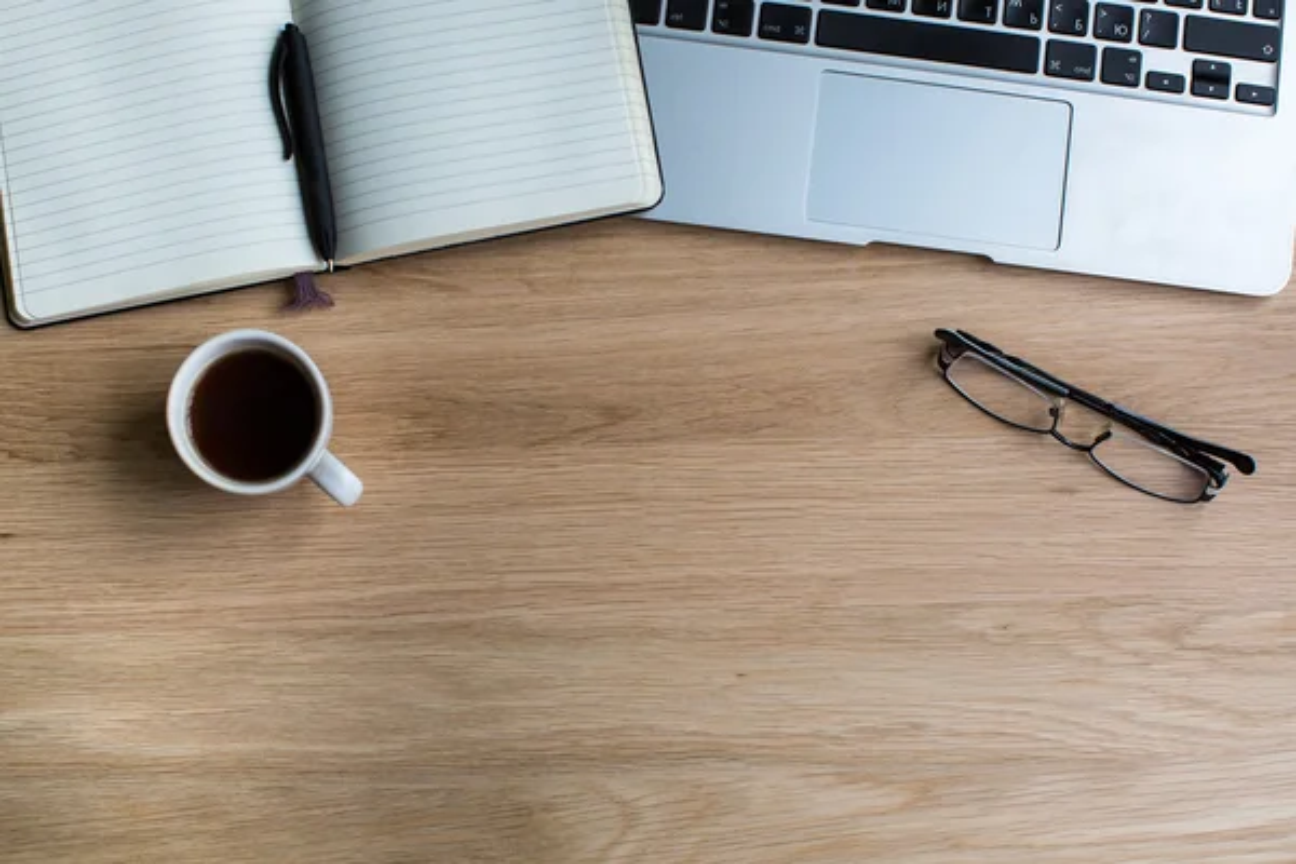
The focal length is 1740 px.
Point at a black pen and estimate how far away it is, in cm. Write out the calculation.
Pixel: (303, 135)
Endpoints: (284, 29), (329, 268)
Apparent size = √((329 - 284)² + (268 - 29)²) = 243 px
Real size ≈ 9.9 cm
Depth = focal length × real size / apparent size = 1740 × 9.9 / 243 = 70.9 cm
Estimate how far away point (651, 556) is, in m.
0.736
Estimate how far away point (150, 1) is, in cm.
70.6
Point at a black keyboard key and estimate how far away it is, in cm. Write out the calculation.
Pixel: (927, 42)
Endpoints: (819, 27), (1037, 57)
Apparent size = √((1037 - 819)² + (57 - 27)²) = 220 px
Real size ≈ 9.4 cm
Depth = focal length × real size / apparent size = 1740 × 9.4 / 220 = 74.3 cm
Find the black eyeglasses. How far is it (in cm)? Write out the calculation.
Pixel: (1104, 441)
Endpoints: (940, 355), (1223, 487)
Apparent size = √((1223 - 940)² + (487 - 355)²) = 312 px
Real size ≈ 13.5 cm
Depth = focal length × real size / apparent size = 1740 × 13.5 / 312 = 75.3 cm
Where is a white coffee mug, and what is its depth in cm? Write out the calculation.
Pixel: (314, 456)
Endpoints: (182, 366), (359, 493)
Apparent size = √((359 - 182)² + (493 - 366)²) = 218 px
Real size ≈ 8.8 cm
Depth = focal length × real size / apparent size = 1740 × 8.8 / 218 = 70.2 cm
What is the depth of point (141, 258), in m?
0.708
